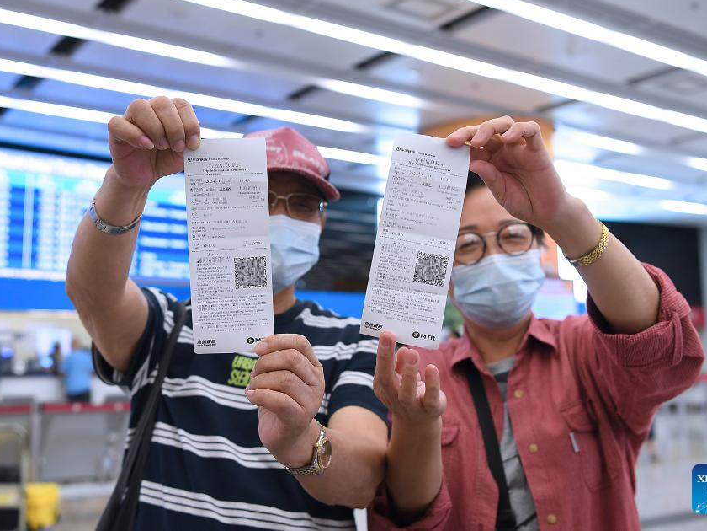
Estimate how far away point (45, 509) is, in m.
4.71
